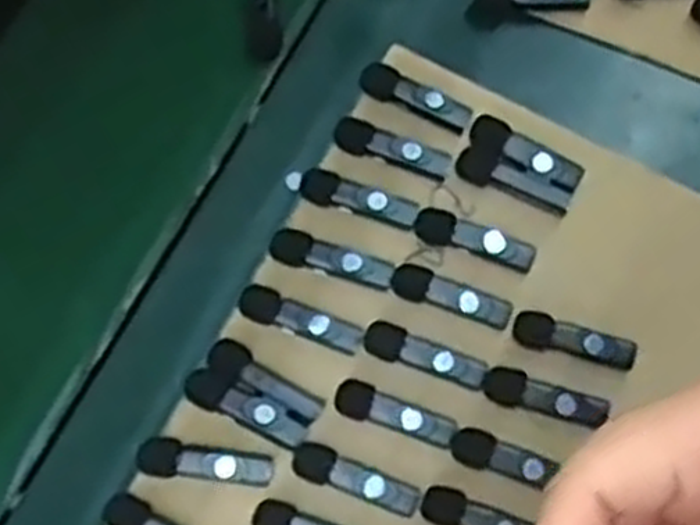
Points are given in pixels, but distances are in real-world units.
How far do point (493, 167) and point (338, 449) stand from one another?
0.168m

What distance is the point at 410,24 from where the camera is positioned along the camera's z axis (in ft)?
2.116

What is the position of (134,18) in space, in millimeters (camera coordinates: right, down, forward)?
(-121, -138, 648)

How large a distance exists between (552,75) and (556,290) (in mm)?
132

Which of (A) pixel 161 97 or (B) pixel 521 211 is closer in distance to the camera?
(B) pixel 521 211

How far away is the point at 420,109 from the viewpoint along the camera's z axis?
60.0 cm

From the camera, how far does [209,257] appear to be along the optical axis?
616 mm

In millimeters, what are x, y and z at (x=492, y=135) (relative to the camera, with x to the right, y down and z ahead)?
(77, -68, 595)

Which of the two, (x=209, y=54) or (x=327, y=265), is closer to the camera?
(x=327, y=265)

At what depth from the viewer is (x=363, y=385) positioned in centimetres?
57.1

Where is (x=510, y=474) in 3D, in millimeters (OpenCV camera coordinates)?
(80, 106, 553)

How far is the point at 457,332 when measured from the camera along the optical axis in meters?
0.574

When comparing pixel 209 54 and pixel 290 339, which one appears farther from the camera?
pixel 209 54

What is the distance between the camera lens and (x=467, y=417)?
0.564 meters

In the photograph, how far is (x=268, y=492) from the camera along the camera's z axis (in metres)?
0.561

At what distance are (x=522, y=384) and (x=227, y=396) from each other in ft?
0.488

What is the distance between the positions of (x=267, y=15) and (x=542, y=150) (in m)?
0.188

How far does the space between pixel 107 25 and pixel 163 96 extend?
0.161ft

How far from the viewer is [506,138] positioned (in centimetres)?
59.2

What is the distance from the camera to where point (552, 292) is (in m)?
0.585

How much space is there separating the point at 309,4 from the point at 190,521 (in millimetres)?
303
